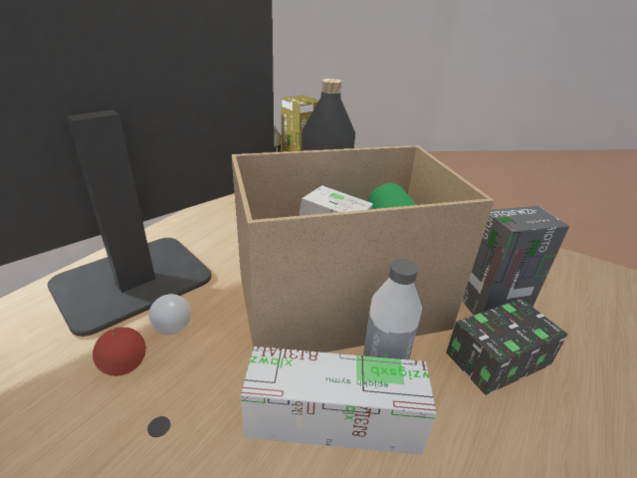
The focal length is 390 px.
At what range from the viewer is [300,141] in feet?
3.026

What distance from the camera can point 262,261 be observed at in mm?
439

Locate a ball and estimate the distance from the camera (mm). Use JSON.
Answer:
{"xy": [169, 314], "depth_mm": 533}

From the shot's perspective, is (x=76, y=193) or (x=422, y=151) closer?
(x=76, y=193)

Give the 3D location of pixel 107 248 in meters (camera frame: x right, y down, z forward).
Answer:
(-0.310, 0.014, 0.579)

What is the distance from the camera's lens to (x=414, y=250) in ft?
1.613

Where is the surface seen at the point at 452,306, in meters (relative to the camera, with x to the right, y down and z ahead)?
(0.194, 0.097, 0.570)

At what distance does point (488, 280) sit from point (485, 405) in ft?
0.588

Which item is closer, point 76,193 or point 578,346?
point 76,193

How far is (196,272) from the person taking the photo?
67.3 centimetres

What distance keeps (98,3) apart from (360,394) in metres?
0.538

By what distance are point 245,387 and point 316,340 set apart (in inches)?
5.70

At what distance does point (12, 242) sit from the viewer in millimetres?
510

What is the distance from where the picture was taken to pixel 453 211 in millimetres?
474

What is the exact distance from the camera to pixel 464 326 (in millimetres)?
519

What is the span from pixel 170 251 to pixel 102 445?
358mm

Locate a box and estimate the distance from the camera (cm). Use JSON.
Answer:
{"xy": [505, 345], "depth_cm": 49.4}

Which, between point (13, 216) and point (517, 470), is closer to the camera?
point (517, 470)

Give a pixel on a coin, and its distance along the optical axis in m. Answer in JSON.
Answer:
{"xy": [158, 426], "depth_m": 0.446}

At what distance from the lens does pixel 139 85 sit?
0.534 m
